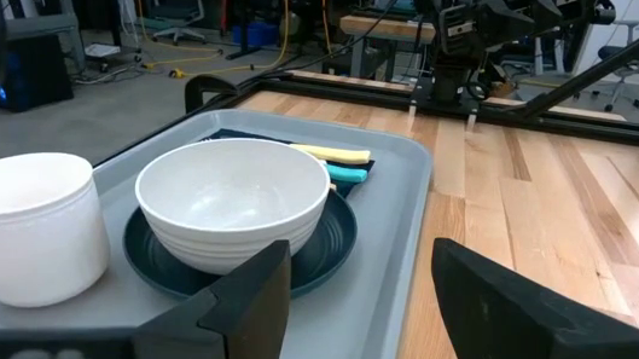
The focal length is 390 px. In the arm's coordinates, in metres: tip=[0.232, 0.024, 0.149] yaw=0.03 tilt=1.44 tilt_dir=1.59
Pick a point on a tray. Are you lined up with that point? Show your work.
Tray: at (406, 258)
Spot straight below the gripper: below the picture
Offset right in the picture ≈ 0.066 m
Offset up in the picture ≈ 0.182 m
Picture right, in the arm's axes = (cos(yaw), sin(yaw)) = (cos(0.03), sin(0.03)) = (1.000, 0.030)
Picture up, in the arm's axes = (-sin(yaw), cos(yaw)) = (-0.030, 1.000)
Move = offset right × picture right + offset up × picture up = 0.066 × (1.000, 0.030) + 0.182 × (-0.030, 1.000) = (0.061, 0.184) m
New position = tip + move = (0.232, 0.024) + (0.061, 0.184) = (0.293, 0.208) m
Length of the move = √(0.061² + 0.184²) = 0.194 m
Lined up (within 0.02 m)? 0.194 ≥ 0.02, so no
